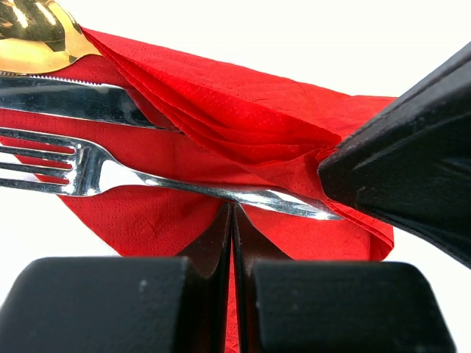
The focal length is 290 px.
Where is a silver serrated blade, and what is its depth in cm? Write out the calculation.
Position in the image: (43, 95)
Edge pixels: (87, 119), (91, 82)
Apparent size = √((91 - 87)² + (119 - 82)²) = 37 px
True size ≈ 1.7 cm
Depth = focal length · true size / apparent size = 290 · 1.7 / 37 = 13.3 cm
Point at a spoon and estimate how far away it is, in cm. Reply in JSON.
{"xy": [43, 40], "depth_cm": 11.8}
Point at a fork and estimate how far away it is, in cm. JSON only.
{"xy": [93, 173], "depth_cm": 13.2}
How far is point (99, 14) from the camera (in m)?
0.133
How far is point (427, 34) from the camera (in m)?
0.184
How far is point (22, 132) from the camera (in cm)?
12.6
